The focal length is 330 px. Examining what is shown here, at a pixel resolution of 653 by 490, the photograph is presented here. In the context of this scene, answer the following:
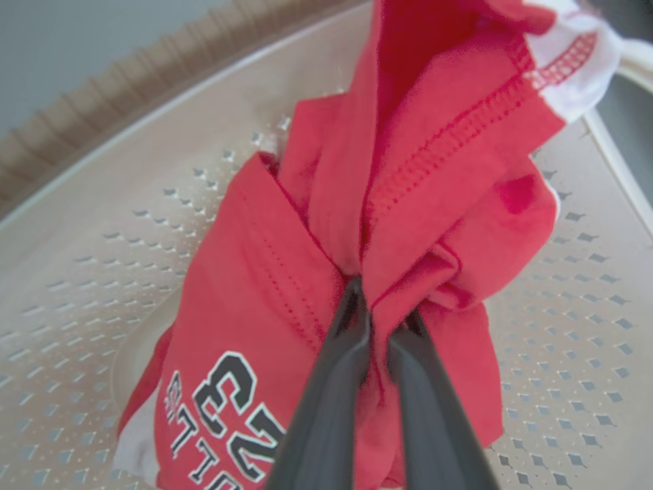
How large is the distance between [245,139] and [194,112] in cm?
2.7

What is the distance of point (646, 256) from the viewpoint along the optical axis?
0.389ft

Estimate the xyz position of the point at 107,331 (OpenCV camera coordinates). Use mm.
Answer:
(-102, 40, 163)

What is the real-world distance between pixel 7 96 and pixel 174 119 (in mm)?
180

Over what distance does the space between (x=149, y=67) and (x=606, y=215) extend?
0.561 feet

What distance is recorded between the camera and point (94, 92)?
9.1 centimetres

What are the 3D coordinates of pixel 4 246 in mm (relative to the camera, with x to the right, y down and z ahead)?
(-97, 0, 108)

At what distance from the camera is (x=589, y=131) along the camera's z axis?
0.368 feet

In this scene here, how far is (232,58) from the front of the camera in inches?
4.28

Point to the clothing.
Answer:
(437, 158)

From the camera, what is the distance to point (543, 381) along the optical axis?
0.171 meters

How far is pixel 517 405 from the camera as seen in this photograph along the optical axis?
0.582ft

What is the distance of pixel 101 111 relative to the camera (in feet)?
0.320

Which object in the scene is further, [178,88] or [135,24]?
[135,24]

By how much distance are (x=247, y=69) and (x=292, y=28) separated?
0.019 metres

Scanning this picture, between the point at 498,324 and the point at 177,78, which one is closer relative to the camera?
the point at 177,78

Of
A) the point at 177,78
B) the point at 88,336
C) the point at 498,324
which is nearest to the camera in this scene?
the point at 177,78

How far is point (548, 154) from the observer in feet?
0.419
